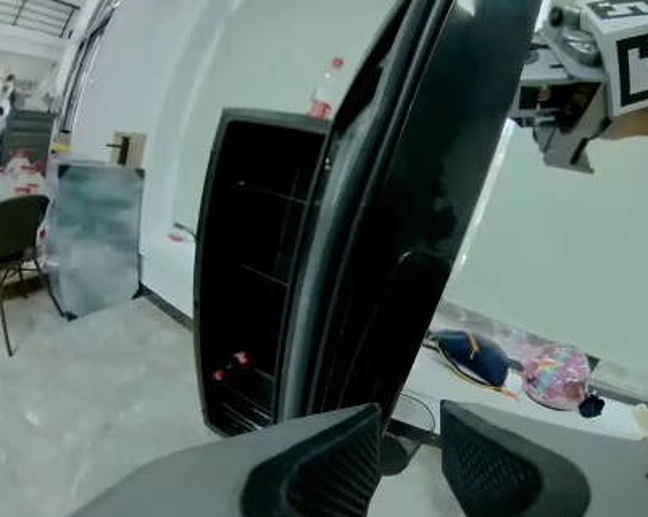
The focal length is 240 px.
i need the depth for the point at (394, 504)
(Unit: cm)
Roughly 49.6cm.
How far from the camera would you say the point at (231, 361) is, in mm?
The depth is 835mm.
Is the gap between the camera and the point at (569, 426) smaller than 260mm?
Nope.
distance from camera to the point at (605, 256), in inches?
I'd say 22.7in.
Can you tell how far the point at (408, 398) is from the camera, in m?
Roughly 0.821m from the viewpoint.
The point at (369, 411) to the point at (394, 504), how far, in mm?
Somewhere around 786mm.
